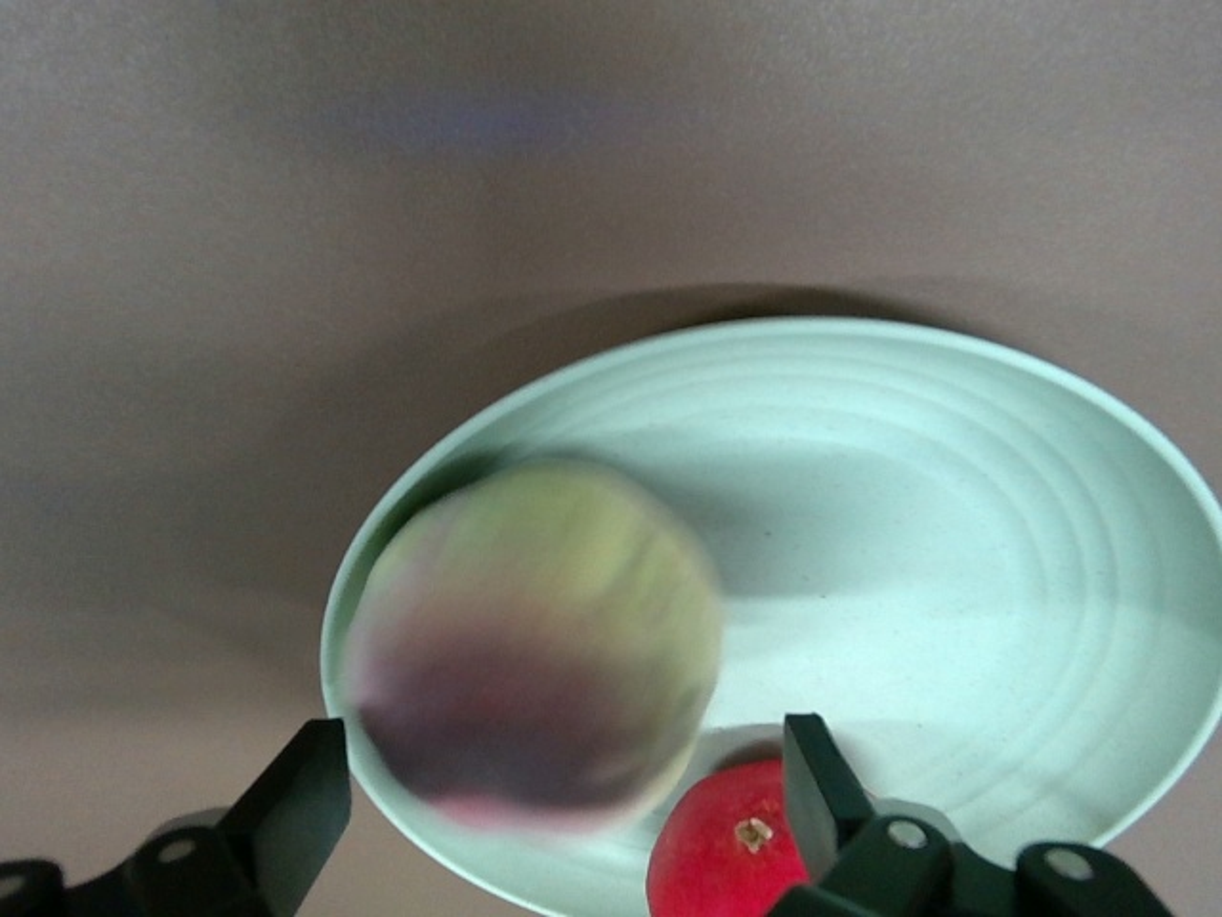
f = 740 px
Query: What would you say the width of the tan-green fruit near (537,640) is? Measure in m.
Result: 0.076m or so.
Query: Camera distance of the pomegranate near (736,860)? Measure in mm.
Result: Its depth is about 191mm.
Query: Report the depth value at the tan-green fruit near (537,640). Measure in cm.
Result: The tan-green fruit near (537,640) sits about 13.3cm away.
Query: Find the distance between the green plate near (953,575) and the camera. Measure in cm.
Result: Its depth is about 18.6cm.
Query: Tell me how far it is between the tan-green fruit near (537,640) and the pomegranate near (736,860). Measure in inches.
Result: Approximately 4.0in.
